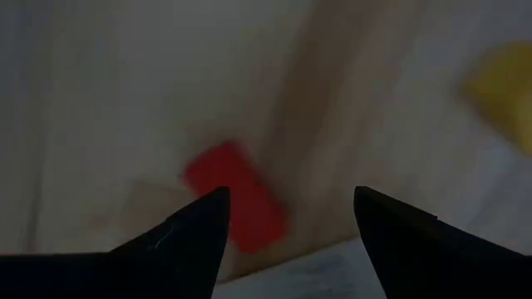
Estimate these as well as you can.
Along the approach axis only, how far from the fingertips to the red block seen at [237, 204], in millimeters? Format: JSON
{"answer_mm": 29}
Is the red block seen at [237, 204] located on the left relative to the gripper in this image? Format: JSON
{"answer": true}
